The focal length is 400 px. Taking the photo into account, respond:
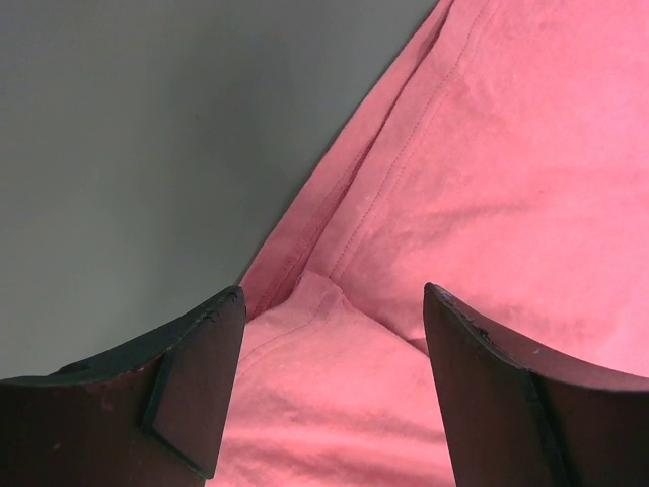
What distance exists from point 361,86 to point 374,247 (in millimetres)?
78

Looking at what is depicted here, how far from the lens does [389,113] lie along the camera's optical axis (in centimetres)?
19.2

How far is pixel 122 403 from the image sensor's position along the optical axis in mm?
65

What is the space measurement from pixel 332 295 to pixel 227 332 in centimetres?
5.9

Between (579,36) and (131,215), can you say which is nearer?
(131,215)

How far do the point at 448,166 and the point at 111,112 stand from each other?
0.159m

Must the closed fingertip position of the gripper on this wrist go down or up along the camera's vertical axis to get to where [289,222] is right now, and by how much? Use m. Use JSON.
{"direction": "up", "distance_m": 0.030}

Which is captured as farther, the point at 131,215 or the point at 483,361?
the point at 131,215

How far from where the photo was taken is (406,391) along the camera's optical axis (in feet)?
0.694

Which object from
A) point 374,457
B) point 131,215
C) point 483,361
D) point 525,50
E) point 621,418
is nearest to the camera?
point 621,418

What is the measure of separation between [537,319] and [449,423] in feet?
0.470

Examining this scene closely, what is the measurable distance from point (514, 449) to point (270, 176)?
14.8 centimetres

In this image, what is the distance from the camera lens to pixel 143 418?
72 millimetres

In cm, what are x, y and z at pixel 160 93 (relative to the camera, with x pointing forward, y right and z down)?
(17.1, -7.3, -6.5)

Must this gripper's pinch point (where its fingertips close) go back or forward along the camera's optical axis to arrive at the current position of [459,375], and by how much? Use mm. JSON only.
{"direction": "back", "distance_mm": 44}

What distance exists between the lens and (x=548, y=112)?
20.8cm

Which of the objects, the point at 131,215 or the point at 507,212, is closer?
the point at 131,215

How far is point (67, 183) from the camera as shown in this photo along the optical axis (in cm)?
17.0

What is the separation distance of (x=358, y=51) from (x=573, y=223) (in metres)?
0.153

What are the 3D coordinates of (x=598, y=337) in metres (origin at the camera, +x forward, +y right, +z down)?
(0.242, 0.166, 0.057)

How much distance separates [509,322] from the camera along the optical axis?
0.225 m

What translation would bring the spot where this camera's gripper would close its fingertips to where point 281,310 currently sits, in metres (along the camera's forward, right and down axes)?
(0.019, -0.021, 0.009)

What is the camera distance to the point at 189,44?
0.169 m

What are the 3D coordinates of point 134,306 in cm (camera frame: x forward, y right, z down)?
(18.5, -9.2, 2.9)

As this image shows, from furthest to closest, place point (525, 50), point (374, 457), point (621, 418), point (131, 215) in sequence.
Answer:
point (374, 457) > point (525, 50) > point (131, 215) > point (621, 418)

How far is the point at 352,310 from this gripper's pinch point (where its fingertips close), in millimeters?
35

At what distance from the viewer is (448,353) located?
4.52 inches
